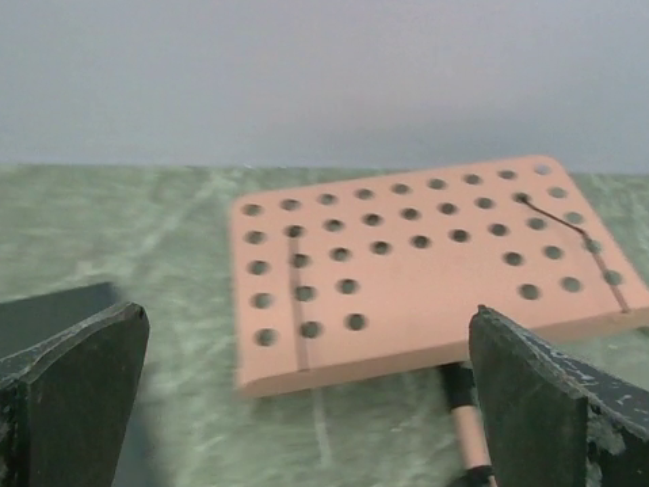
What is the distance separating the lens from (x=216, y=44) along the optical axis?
60.7cm

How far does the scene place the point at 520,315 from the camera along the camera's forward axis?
0.546m

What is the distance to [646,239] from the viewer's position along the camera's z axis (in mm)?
753

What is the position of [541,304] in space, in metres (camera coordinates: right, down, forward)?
(0.206, 0.058, 0.553)

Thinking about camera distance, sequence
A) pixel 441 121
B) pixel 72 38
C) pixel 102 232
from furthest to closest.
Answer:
pixel 441 121
pixel 102 232
pixel 72 38

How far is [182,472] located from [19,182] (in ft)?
1.250

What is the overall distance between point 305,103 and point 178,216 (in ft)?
0.637

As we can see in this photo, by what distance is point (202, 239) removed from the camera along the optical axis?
25.28 inches

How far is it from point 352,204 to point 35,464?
0.582 m

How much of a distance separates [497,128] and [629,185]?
234 millimetres

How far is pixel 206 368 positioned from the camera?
54.7 centimetres

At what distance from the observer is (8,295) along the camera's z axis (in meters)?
0.564

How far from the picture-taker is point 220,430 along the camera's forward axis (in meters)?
0.512

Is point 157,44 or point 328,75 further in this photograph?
point 328,75

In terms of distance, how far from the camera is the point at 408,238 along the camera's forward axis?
24.58 inches

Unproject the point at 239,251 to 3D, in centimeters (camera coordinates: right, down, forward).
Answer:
(-9.0, 0.9, 62.5)

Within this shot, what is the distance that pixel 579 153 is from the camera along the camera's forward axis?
0.796m

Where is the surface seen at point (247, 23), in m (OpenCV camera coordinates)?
(-0.078, -0.223, 0.595)

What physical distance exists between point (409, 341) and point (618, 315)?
0.192 meters

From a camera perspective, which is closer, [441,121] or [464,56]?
[464,56]

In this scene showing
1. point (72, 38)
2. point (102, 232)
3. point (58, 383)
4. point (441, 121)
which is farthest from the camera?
point (441, 121)

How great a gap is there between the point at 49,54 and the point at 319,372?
1.361 ft

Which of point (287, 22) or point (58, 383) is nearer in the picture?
point (58, 383)
